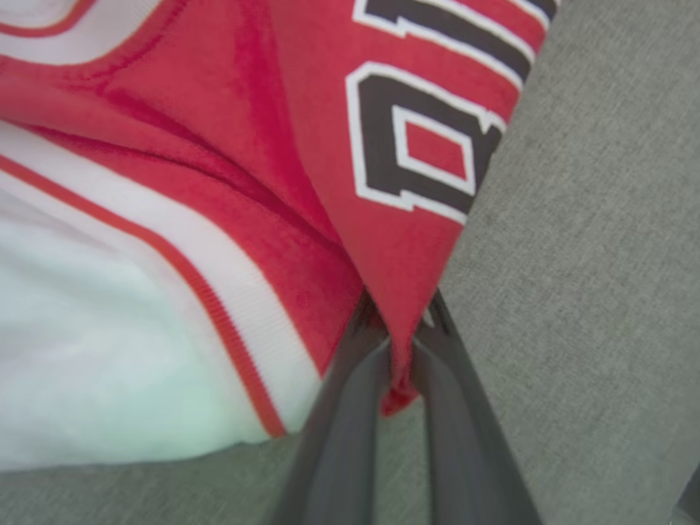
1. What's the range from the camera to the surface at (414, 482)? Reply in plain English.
The camera sees the surface at (414, 482) at a depth of 116 mm.
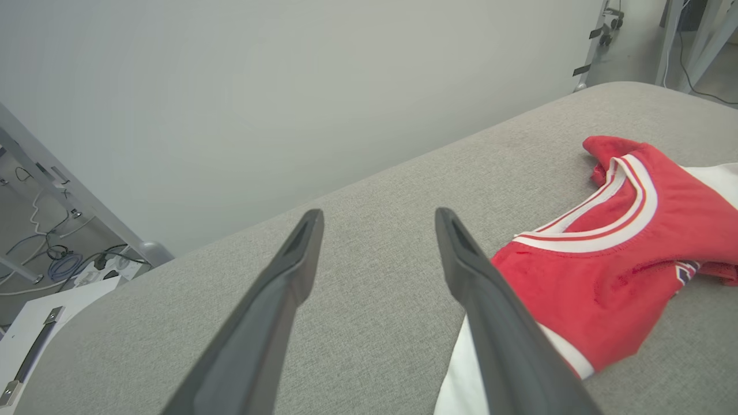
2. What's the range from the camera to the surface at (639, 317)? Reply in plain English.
The camera sees the surface at (639, 317) at a depth of 192 mm.
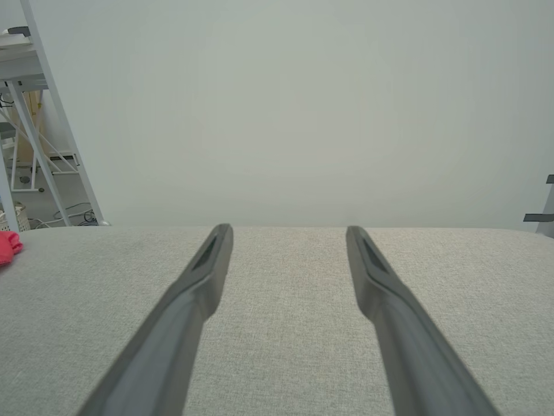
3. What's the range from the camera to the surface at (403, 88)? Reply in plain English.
The camera sees the surface at (403, 88) at a depth of 564 mm.
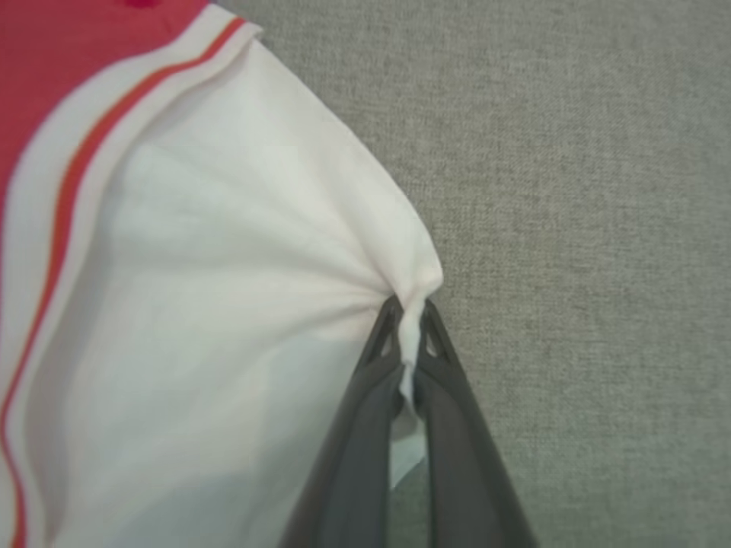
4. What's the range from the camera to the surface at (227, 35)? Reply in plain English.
The camera sees the surface at (227, 35) at a depth of 108 mm.
